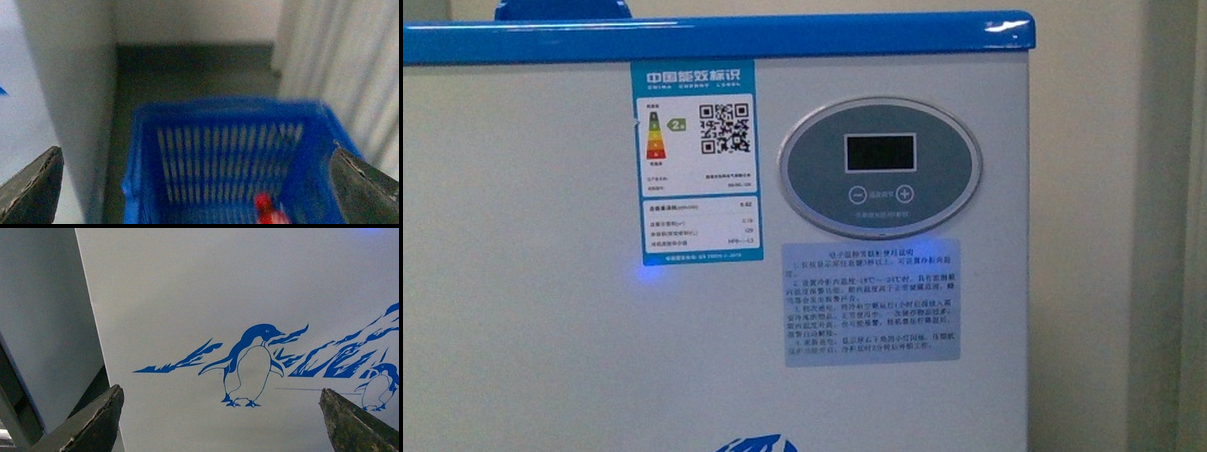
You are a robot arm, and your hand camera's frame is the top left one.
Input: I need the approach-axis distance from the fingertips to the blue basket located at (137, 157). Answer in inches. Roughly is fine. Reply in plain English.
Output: 11 in ahead.
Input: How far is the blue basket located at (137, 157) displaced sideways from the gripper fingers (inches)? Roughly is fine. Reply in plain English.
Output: Close to 2 in left.
